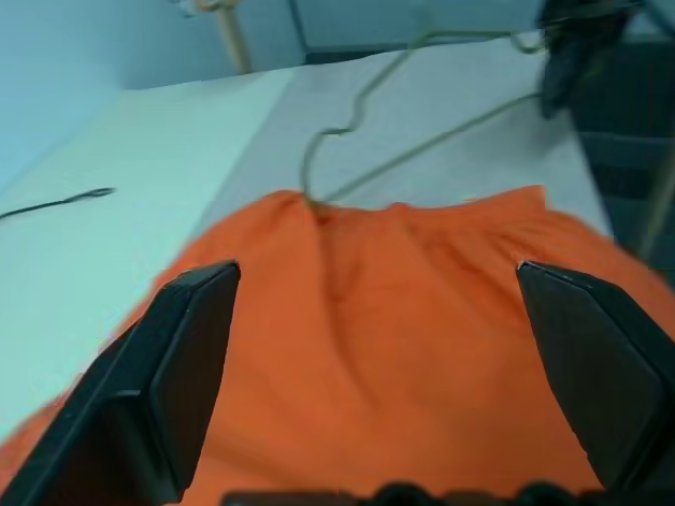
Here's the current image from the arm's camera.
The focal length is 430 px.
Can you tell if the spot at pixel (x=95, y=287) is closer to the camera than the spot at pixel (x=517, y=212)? no
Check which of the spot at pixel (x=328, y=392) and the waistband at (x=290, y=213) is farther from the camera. the waistband at (x=290, y=213)
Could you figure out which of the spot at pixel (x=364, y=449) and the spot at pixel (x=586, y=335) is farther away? the spot at pixel (x=364, y=449)
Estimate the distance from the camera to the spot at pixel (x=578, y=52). 370mm
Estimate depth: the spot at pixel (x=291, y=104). 638mm
